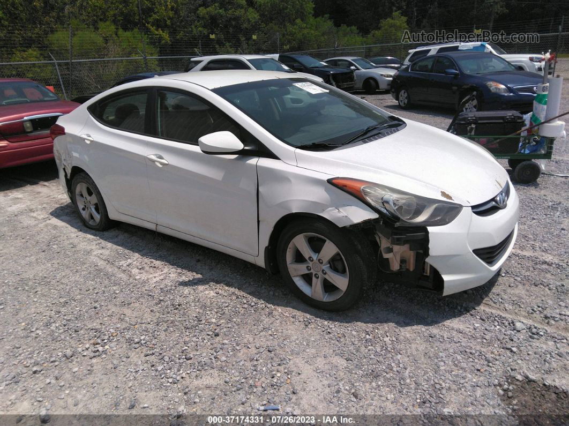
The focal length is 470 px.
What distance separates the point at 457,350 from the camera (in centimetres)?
285

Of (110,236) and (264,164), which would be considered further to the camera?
(110,236)

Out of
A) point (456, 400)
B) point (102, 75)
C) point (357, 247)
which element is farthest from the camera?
point (102, 75)

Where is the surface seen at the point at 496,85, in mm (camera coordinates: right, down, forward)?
(4362, -2618, 9727)

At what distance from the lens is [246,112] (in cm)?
360

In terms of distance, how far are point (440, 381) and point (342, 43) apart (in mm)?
29819

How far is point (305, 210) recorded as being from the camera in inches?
122

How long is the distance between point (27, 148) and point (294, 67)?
1144 cm

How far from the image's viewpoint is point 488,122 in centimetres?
605

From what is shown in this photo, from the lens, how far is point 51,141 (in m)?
6.96

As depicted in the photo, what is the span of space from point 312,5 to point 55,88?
27112 millimetres

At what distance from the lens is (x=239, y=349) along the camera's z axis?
3.02 m

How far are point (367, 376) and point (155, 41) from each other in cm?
2829

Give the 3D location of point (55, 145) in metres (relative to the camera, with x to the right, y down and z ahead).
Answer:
(-2.54, -0.75, 5.26)

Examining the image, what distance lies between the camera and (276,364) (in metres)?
2.86

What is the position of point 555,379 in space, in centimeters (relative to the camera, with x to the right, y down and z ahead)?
(147, 90, 257)

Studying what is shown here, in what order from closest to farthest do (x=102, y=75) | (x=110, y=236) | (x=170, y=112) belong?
(x=170, y=112)
(x=110, y=236)
(x=102, y=75)

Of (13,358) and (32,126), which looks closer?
(13,358)

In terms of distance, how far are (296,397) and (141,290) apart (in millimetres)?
1783

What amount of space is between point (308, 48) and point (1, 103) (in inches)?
1007

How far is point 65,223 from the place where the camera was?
5.42m

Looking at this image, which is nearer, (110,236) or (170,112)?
(170,112)

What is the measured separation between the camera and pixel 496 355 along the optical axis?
2.79 m
